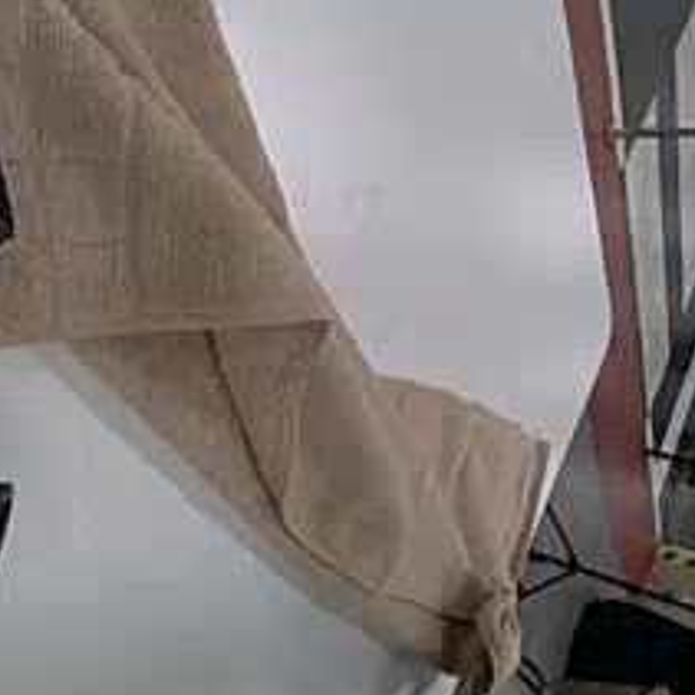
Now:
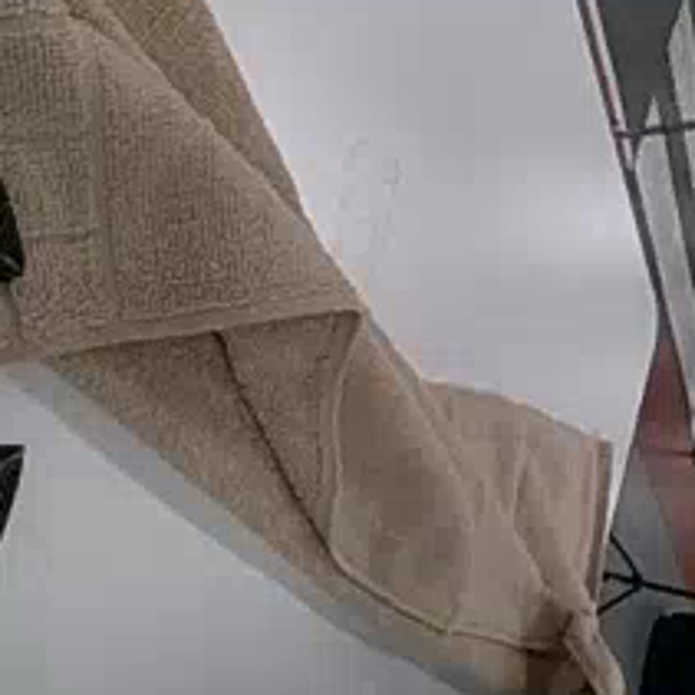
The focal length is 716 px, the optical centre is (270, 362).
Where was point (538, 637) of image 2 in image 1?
[458, 607]
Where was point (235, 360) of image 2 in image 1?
[221, 353]
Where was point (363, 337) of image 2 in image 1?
[331, 340]
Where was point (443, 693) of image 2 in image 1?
[371, 647]
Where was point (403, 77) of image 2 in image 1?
[399, 103]
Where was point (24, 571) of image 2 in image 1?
[33, 514]
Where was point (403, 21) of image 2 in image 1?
[404, 52]
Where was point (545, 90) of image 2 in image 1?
[530, 116]
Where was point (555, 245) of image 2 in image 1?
[522, 258]
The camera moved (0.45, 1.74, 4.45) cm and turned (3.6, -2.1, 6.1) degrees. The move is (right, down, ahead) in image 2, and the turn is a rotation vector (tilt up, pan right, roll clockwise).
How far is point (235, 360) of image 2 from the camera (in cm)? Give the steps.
In image 1: (221, 353)
Lens distortion: small
Without the rotation = (221, 353) rotated by (-3.6, 2.1, -6.1) degrees = (249, 402)
Parallax in y = 402 - 360 = 42 px
Pixels from centre = 402 - 362 = 40 px
Depth = (focal length × move down - pixels from centre × move ahead) / parallax = (716 × 1.74 - 40 × 4.45) / 42 = (1245.84 - 178) / 42 = 1067.84 / 42 = 25.4 cm
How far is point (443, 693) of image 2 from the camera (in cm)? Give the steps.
In image 1: (371, 647)
Lens distortion: small
Without the rotation = (371, 647) rotated by (-3.6, 2.1, -6.1) degrees = (434, 688)
Parallax in x = 434 - 443 = -9 px, too small to triangulate
Depth by eye ≈ 44.0 cm
